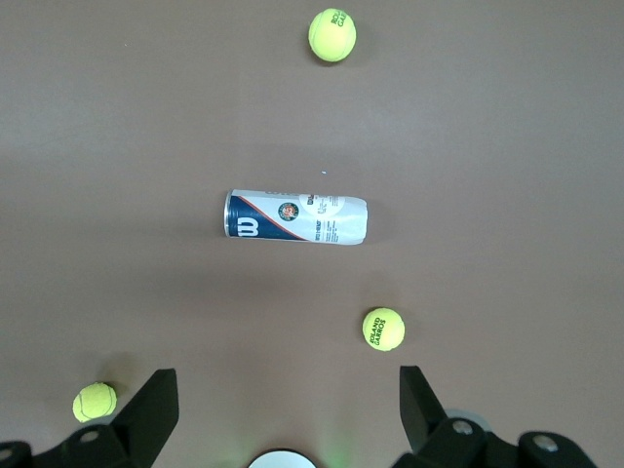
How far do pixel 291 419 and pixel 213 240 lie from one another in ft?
1.183

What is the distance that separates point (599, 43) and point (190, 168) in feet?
2.180

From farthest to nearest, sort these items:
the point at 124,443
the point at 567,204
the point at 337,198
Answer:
the point at 567,204, the point at 337,198, the point at 124,443

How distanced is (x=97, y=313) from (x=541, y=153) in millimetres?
798

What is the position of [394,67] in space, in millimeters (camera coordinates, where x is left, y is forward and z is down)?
(-124, 583, -261)

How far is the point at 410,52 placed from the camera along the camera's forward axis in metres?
0.579

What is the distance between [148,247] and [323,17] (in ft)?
1.483

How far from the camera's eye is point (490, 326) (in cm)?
65.6

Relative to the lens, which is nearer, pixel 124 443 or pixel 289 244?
pixel 124 443

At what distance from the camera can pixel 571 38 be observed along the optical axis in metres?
0.572

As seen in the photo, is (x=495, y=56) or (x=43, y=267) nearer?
(x=495, y=56)

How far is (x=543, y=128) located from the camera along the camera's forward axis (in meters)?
0.596

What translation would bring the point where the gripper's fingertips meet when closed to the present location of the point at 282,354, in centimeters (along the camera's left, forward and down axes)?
(4.6, 50.6, 15.2)

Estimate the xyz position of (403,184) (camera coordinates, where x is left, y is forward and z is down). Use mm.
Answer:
(-145, 615, -83)

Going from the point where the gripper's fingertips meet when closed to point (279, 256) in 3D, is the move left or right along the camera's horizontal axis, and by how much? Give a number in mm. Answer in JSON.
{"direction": "left", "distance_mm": 48}

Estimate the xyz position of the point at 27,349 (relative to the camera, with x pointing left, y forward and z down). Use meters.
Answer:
(0.517, 0.674, 0.206)

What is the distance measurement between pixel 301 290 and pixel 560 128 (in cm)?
49.3

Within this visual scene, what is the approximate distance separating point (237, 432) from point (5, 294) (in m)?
0.479

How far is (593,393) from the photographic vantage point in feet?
2.219

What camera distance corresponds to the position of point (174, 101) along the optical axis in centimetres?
59.6

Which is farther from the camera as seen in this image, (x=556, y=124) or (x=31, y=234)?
(x=31, y=234)

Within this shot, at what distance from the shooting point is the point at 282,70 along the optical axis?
0.586 metres

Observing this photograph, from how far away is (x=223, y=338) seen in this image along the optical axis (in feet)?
2.185

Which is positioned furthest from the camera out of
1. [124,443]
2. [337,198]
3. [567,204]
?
[567,204]

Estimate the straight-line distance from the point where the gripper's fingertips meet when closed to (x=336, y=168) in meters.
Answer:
0.481

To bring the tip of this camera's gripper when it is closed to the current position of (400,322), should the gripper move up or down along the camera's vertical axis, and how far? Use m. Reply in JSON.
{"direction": "down", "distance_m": 0.080}

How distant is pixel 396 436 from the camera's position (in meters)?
0.697
